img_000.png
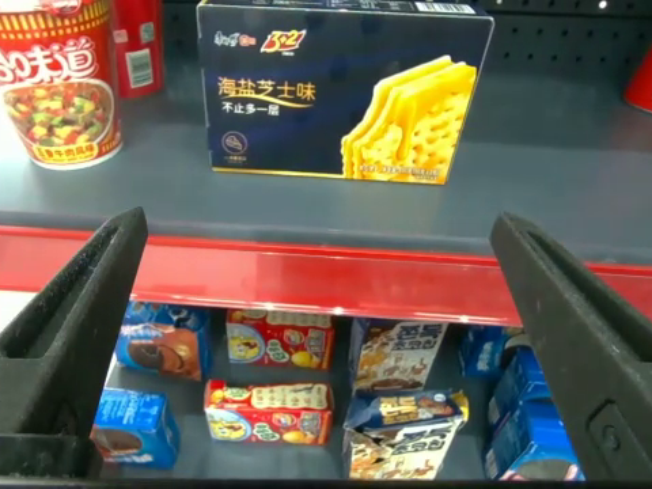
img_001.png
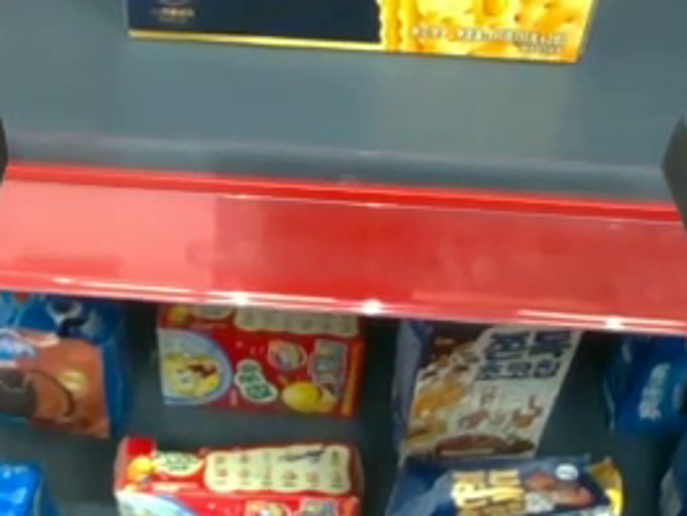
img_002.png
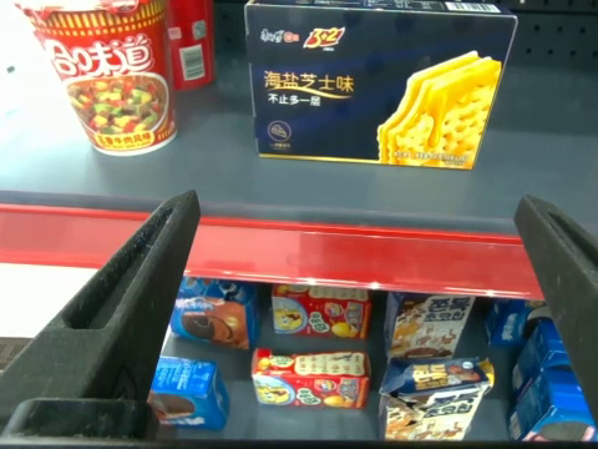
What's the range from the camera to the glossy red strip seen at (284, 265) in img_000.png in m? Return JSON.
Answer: {"value_m": 0.238}
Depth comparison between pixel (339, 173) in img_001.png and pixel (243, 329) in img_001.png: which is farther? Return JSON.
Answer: {"value": "pixel (243, 329) in img_001.png"}
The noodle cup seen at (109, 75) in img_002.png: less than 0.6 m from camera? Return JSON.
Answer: {"value": true}
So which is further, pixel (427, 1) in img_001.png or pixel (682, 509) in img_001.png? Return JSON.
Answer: {"value": "pixel (682, 509) in img_001.png"}
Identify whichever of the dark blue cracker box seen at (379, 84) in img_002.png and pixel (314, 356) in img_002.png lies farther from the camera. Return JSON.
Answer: {"value": "pixel (314, 356) in img_002.png"}
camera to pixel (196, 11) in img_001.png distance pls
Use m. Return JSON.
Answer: {"value_m": 0.271}
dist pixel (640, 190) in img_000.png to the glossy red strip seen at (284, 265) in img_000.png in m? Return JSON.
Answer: {"value_m": 0.241}
